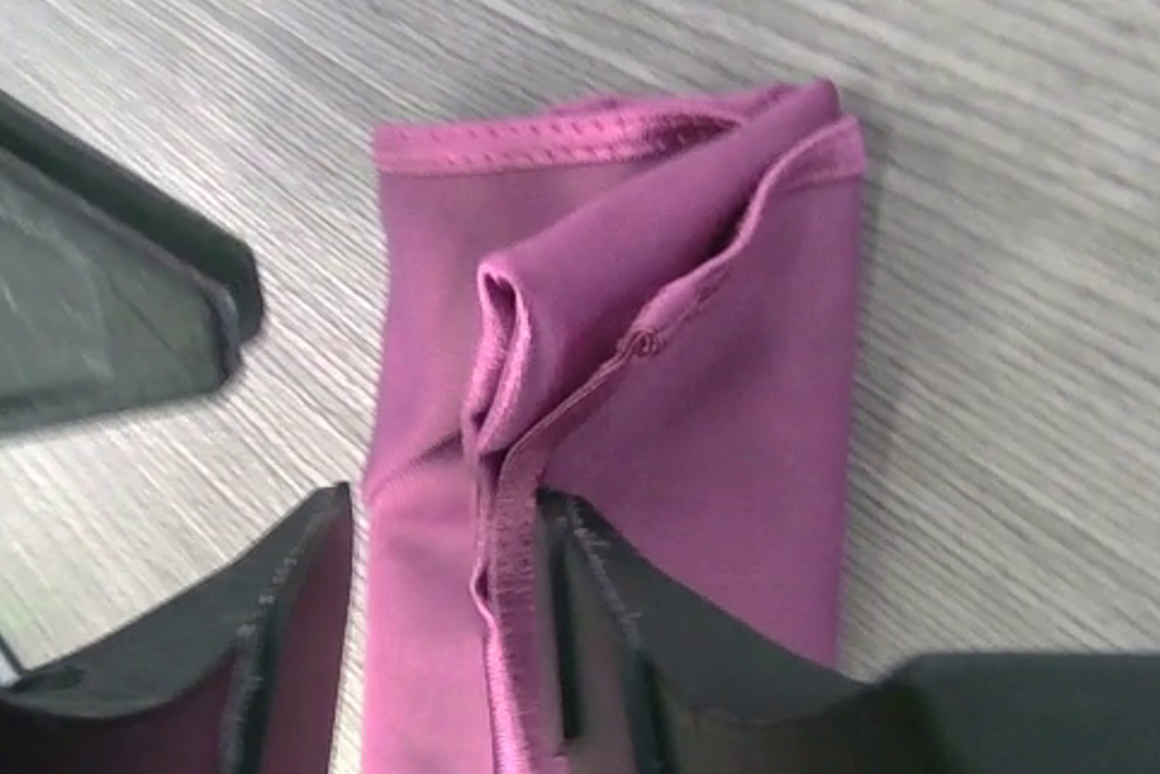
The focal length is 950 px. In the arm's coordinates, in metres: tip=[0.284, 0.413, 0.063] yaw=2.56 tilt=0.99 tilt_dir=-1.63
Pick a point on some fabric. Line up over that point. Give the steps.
Fabric: at (628, 283)
Spot straight below the gripper: (582, 483)
Error right in the image: about 0.028 m
Error up in the image: about 0.036 m
Image right, in the arm's axes = (cos(yaw), sin(yaw)) = (cos(2.56), sin(2.56)) = (-0.836, 0.549)
Image up, in the arm's axes = (-sin(yaw), cos(yaw)) = (-0.549, -0.836)
Move = error right * image right + error up * image up = 0.028 * (-0.836, 0.549) + 0.036 * (-0.549, -0.836) = (-0.043, -0.015) m
Target = tip + move = (0.284, 0.413) + (-0.043, -0.015) = (0.241, 0.398) m
Distance to move = sqrt((-0.043)^2 + (-0.015)^2) = 0.046 m
Already lined up (within 0.02 m)? 0.046 >= 0.02, so no
